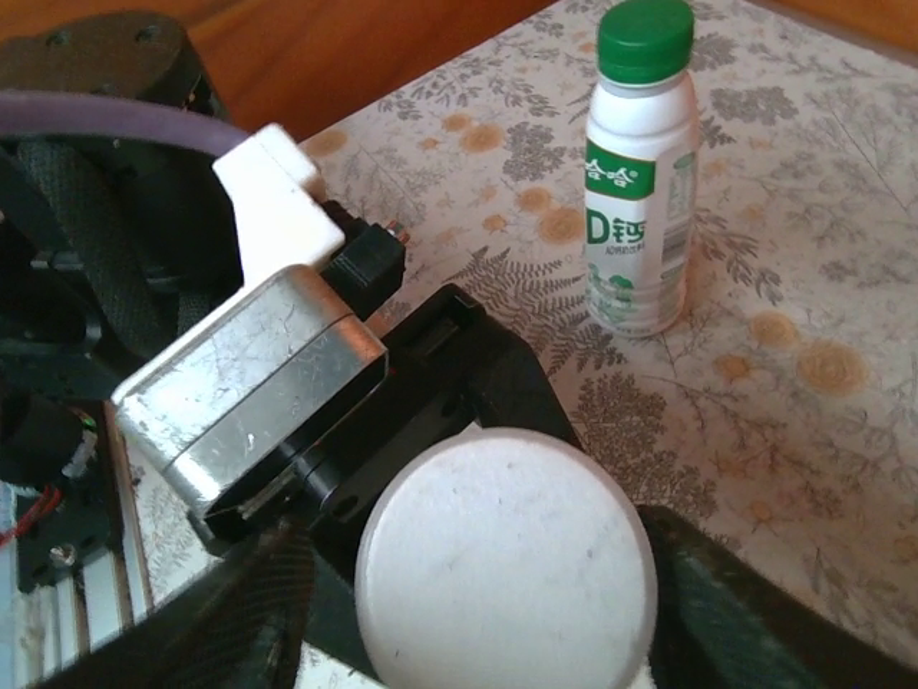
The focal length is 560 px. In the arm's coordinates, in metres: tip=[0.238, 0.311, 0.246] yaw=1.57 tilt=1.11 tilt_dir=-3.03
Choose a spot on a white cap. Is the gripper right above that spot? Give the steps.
White cap: pixel (504, 567)
Going straight down, the gripper lands at: (472, 536)
Gap right in the picture ≈ 0.009 m
Gap up in the picture ≈ -0.012 m
Picture right, in the arm's axes = (cos(yaw), sin(yaw)) = (cos(1.57), sin(1.57)) = (0.001, 1.000)
Picture up, in the arm's axes = (-sin(yaw), cos(yaw)) = (-1.000, 0.001)
Move = gap right × picture right + gap up × picture up = 0.009 × (0.001, 1.000) + (-0.012) × (-1.000, 0.001) = (0.012, 0.009) m
Target = tip + move = (0.238, 0.311) + (0.012, 0.009) = (0.250, 0.320) m
Distance to move = √(0.012² + 0.009²) = 0.015 m
Lined up (within 0.02 m)? 0.015 < 0.02, so yes
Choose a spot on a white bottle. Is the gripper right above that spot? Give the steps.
White bottle: pixel (639, 185)
Going straight down, the gripper lands at: (472, 536)
Gap right in the picture ≈ 0.066 m
Gap up in the picture ≈ 0.194 m
Picture right, in the arm's axes = (cos(yaw), sin(yaw)) = (cos(1.57), sin(1.57)) = (0.001, 1.000)
Picture up, in the arm's axes = (-sin(yaw), cos(yaw)) = (-1.000, 0.001)
Move = gap right × picture right + gap up × picture up = 0.066 × (0.001, 1.000) + 0.194 × (-1.000, 0.001) = (-0.194, 0.066) m
Target = tip + move = (0.238, 0.311) + (-0.194, 0.066) = (0.044, 0.377) m
Distance to move = √((-0.194)² + 0.066²) = 0.205 m
Lined up (within 0.02 m)? 0.205 ≥ 0.02, so no
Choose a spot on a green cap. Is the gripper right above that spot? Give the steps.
Green cap: pixel (644, 35)
Going straight down, the gripper lands at: (472, 536)
Gap right in the picture ≈ 0.070 m
Gap up in the picture ≈ 0.208 m
Picture right, in the arm's axes = (cos(yaw), sin(yaw)) = (cos(1.57), sin(1.57)) = (0.001, 1.000)
Picture up, in the arm's axes = (-sin(yaw), cos(yaw)) = (-1.000, 0.001)
Move = gap right × picture right + gap up × picture up = 0.070 × (0.001, 1.000) + 0.208 × (-1.000, 0.001) = (-0.208, 0.070) m
Target = tip + move = (0.238, 0.311) + (-0.208, 0.070) = (0.030, 0.381) m
Distance to move = √((-0.208)² + 0.070²) = 0.219 m
Lined up (within 0.02 m)? 0.219 ≥ 0.02, so no
